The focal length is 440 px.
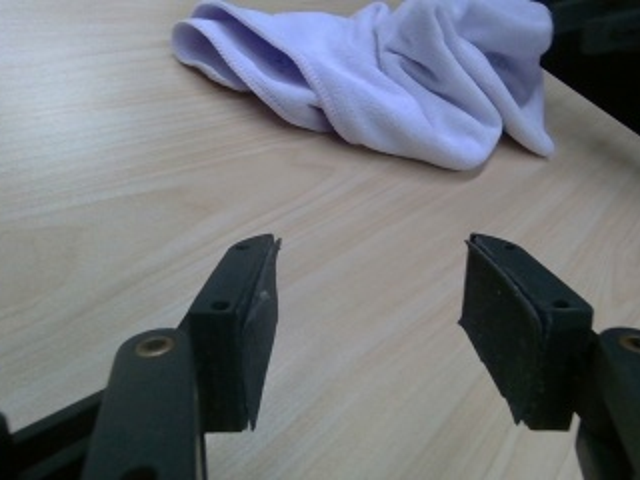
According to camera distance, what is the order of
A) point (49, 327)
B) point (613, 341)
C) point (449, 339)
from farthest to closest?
point (449, 339) → point (49, 327) → point (613, 341)

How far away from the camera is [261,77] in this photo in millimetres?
246

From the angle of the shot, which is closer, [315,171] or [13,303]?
[13,303]

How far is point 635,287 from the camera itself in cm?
28.3

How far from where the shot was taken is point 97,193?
187 millimetres

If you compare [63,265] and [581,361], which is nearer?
[581,361]

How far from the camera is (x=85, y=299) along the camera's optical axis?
15.7 cm

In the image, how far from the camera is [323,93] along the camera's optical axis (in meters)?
0.247

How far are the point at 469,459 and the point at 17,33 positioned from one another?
30.2cm

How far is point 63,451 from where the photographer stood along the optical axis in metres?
0.063

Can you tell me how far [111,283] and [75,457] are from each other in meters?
0.112

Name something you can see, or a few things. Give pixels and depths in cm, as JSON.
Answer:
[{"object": "towel", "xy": [407, 69], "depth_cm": 30.3}]

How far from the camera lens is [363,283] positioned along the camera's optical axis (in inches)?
8.09

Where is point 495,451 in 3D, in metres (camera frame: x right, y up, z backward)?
(0.070, -0.084, -0.170)

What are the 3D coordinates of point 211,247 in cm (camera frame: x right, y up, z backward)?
(-4.7, -0.3, -18.9)

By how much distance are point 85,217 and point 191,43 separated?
0.470 ft

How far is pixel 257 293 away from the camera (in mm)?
81

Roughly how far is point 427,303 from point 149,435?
0.570 feet
